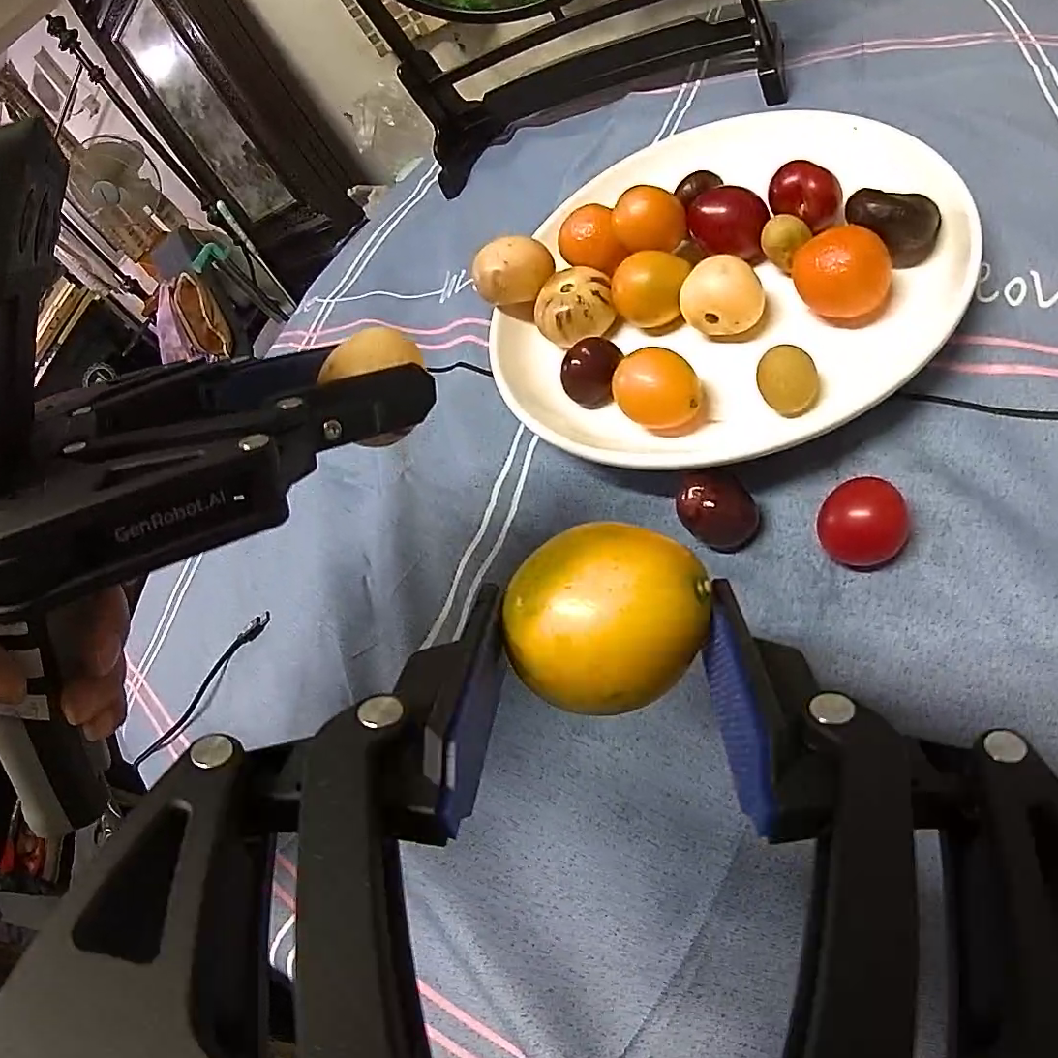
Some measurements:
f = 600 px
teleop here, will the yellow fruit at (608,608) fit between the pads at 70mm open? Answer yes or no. Yes.
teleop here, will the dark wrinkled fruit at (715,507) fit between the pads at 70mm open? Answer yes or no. Yes.
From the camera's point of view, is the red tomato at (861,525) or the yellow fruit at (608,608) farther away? The red tomato.
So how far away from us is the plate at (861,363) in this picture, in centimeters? 23.2cm.
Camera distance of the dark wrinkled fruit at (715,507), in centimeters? 20.9cm.
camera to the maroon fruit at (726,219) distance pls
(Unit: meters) 0.275m.
